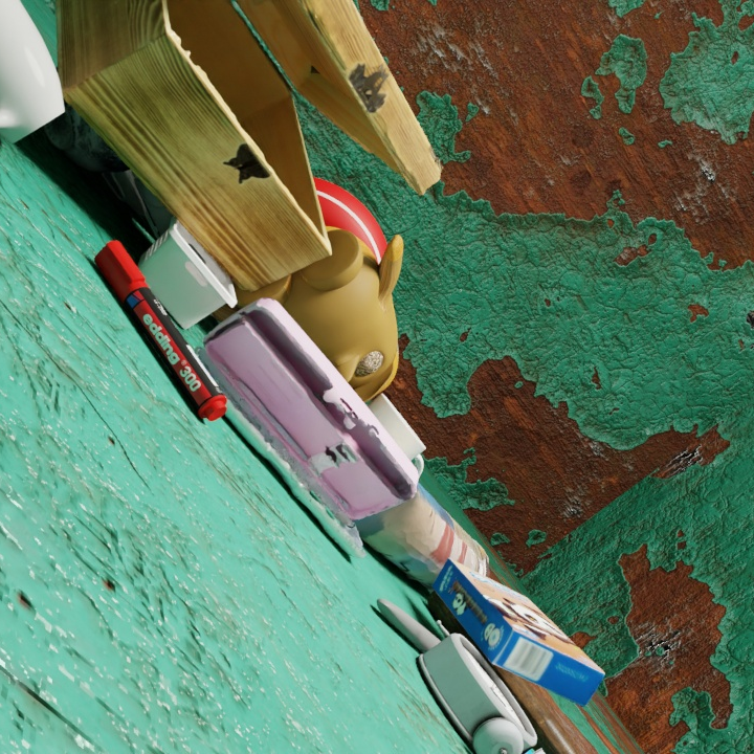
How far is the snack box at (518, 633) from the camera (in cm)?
78.5
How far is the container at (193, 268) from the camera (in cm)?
83.0
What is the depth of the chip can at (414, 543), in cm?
92.0
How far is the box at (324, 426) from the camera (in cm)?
72.5
